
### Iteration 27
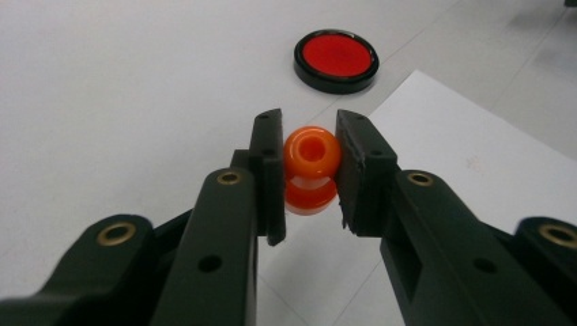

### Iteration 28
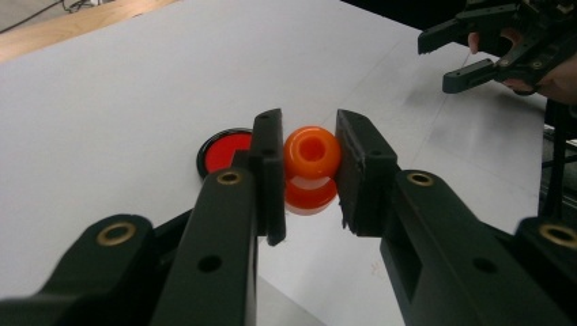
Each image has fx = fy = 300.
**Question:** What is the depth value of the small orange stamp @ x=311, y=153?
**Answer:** Roughly 4.1in

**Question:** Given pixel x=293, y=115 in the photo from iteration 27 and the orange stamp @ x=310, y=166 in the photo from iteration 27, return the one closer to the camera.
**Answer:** The orange stamp @ x=310, y=166 in the photo from iteration 27

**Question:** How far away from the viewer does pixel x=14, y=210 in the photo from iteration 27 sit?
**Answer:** Roughly 6.3in

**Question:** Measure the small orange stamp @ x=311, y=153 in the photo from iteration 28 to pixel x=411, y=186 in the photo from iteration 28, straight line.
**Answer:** Roughly 1.6in

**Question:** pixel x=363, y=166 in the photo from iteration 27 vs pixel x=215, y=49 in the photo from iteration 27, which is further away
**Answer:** Pixel x=215, y=49 in the photo from iteration 27

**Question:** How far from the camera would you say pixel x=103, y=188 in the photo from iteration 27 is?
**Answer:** Roughly 6.7in

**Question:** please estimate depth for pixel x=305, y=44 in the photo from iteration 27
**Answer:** Roughly 9.5in

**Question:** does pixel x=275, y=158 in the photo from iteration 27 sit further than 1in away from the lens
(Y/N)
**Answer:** Y

